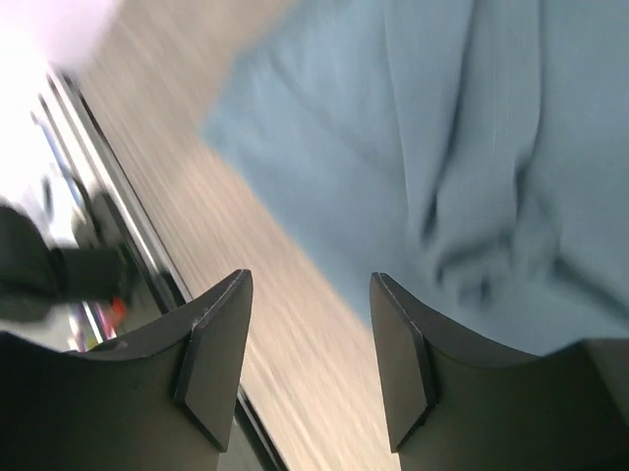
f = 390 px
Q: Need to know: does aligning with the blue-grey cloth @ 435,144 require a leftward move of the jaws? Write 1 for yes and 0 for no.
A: 0
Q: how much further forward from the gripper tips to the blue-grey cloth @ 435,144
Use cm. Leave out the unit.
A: 10.2
